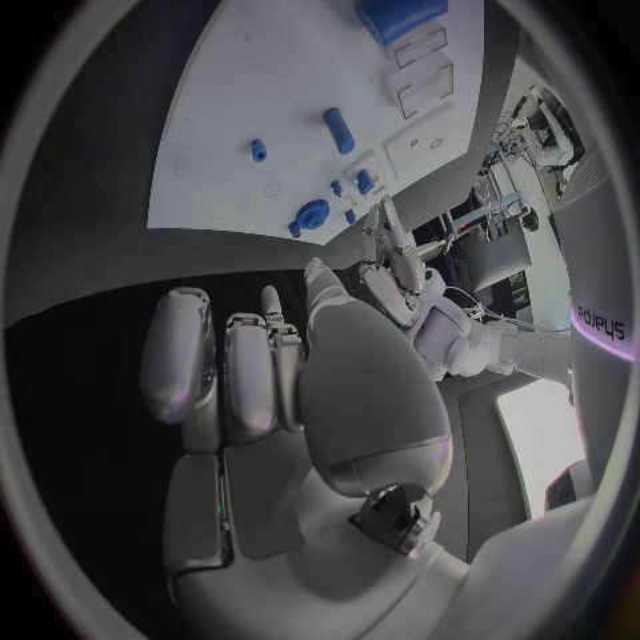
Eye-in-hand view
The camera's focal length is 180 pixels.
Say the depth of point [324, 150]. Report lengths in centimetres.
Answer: 16.5 centimetres
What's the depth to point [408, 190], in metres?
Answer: 0.337 metres
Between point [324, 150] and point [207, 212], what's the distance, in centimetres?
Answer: 15.5 centimetres
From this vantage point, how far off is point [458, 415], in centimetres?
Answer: 157.2 centimetres
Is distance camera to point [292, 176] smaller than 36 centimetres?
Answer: yes
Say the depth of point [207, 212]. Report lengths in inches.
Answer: 7.4 inches
